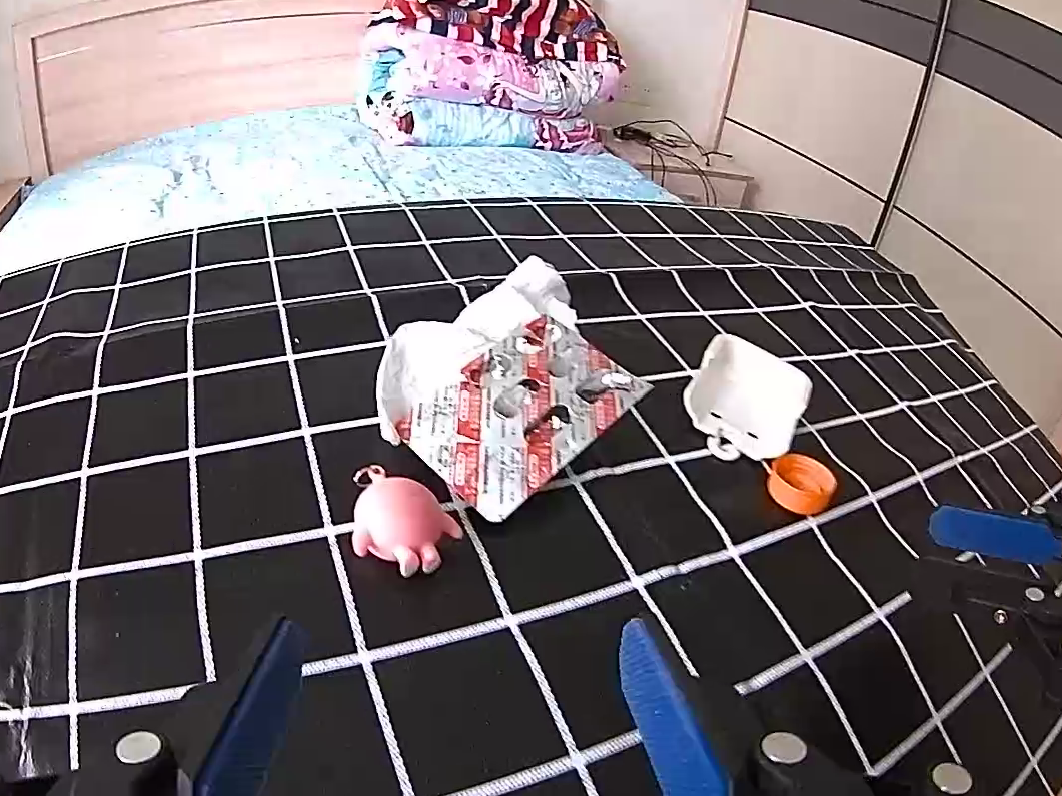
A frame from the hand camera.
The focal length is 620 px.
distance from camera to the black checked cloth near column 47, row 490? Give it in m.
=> 0.207
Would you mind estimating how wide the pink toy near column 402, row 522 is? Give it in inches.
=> 1.2
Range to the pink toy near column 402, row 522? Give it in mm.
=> 194
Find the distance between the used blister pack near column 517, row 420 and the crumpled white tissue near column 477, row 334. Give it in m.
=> 0.048
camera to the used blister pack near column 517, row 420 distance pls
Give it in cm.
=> 23.7
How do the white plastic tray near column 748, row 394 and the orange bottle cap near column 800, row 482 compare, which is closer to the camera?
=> orange bottle cap
